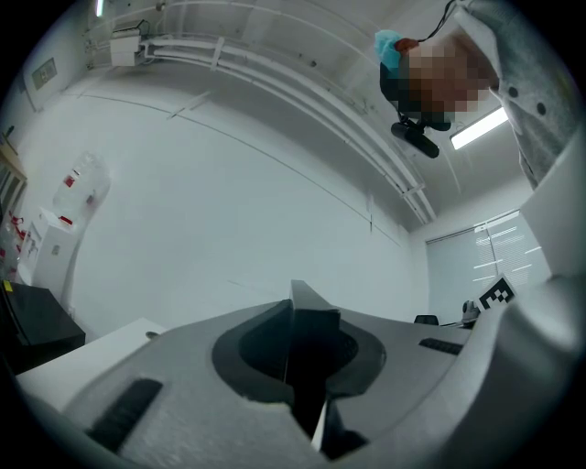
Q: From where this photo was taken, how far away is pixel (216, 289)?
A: about 72.5 centimetres
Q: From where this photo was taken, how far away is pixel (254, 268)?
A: about 86.7 centimetres
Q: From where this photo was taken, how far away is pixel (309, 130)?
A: about 171.1 centimetres
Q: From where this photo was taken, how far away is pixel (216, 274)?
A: about 74.9 centimetres
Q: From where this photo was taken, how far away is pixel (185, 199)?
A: about 76.6 centimetres
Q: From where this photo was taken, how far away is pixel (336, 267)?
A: about 119.3 centimetres
